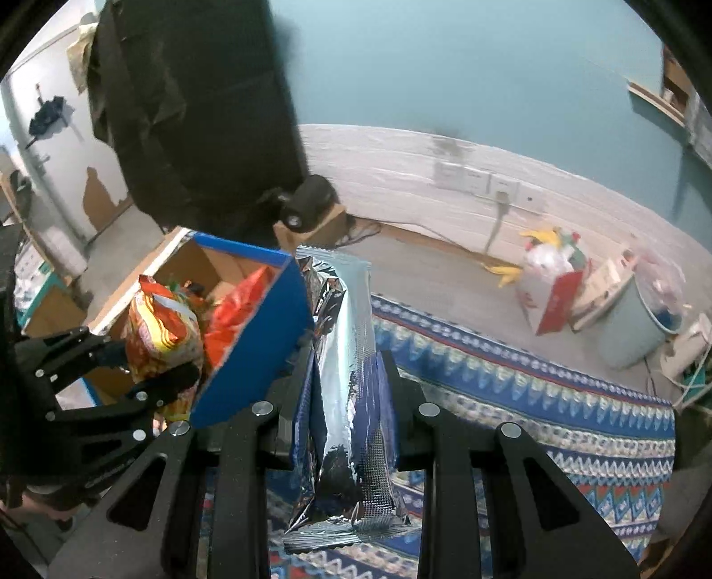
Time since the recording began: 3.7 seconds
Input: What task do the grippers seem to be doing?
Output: Moving packets into or out of a box
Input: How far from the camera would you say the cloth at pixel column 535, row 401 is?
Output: 26.8 centimetres
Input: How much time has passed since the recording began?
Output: 3.7 seconds
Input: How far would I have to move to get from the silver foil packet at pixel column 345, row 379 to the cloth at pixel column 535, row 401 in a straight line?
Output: 30.1 centimetres
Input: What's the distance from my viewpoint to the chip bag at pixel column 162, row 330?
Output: 11.9 centimetres
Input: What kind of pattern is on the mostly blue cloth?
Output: Striped bands of geometric shapes
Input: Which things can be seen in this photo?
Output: There are black grippers, a shiny packet, an open box holding colourful bags, a cloth, a bin, wall sockets and a black cover.
